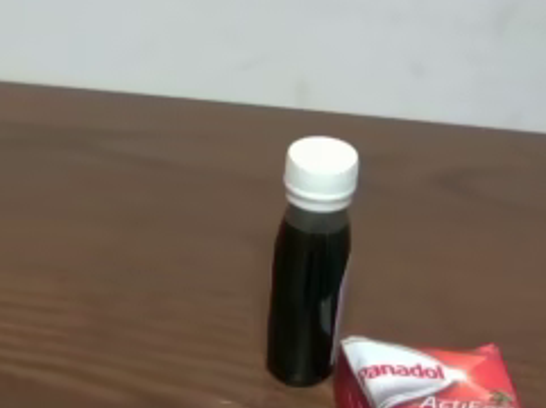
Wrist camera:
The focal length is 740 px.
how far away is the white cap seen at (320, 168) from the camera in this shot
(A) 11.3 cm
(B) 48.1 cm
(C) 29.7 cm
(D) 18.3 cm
(C)

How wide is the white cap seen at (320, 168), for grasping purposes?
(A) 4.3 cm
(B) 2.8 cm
(B)

